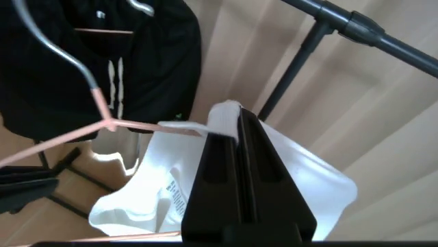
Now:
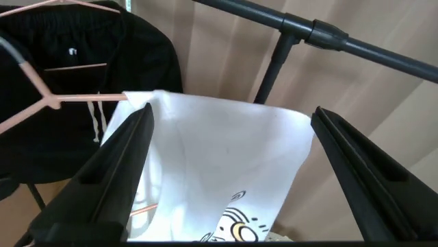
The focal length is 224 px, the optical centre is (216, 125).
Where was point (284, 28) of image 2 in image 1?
[320, 16]
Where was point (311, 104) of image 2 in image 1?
[325, 105]
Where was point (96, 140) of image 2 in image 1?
[111, 107]
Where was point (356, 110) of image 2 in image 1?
[371, 115]
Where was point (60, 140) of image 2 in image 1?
[77, 101]
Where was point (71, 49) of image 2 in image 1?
[99, 12]
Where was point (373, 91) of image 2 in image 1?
[391, 99]
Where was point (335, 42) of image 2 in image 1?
[370, 37]
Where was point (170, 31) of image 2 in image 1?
[197, 9]
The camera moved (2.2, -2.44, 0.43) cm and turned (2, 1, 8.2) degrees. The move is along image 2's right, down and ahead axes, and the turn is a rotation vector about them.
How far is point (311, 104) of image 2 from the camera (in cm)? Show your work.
In image 1: (325, 105)
Lens distortion: small
Corrected for the turn = (325, 105) rotated by (-2, -1, -8.2) degrees = (316, 98)
Parallax in y = 98 - 104 = -6 px, too small to triangulate
Depth by eye ~ 69.8 cm
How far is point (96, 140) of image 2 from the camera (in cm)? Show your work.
In image 1: (111, 107)
Lens distortion: small
Corrected for the turn = (111, 107) rotated by (-2, -1, -8.2) degrees = (105, 130)
Parallax in y = 130 - 140 = -10 px
Pixels from centre = 130 - 125 = 5 px
Depth = (focal length * move down - pixels from centre * move ahead) / parallax = (224 * (-2.44) - 5 * 0.43) / (-10) = (-546.56 - 2.15) / (-10) = -548.71 / (-10) = 54.9 cm
